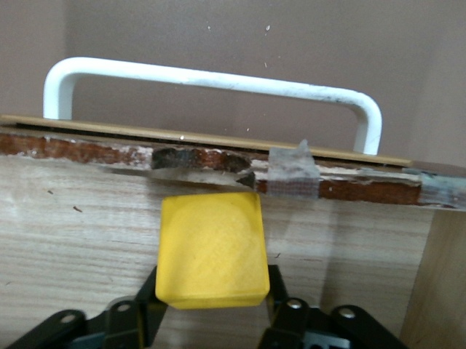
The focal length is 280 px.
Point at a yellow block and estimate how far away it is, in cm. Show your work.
Position in the image: (212, 257)
Endpoints: (208, 194), (213, 306)
Apparent size = √((213 - 208)² + (306 - 194)²) = 112 px
True size ≈ 5.4 cm
Distance = focal length × true size / apparent size = 280 × 5.4 / 112 = 13.5 cm
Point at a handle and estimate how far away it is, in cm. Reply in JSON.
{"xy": [62, 78], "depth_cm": 13.0}
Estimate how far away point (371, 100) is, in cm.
13.5
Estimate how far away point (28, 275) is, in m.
0.19
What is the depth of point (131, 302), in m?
0.12
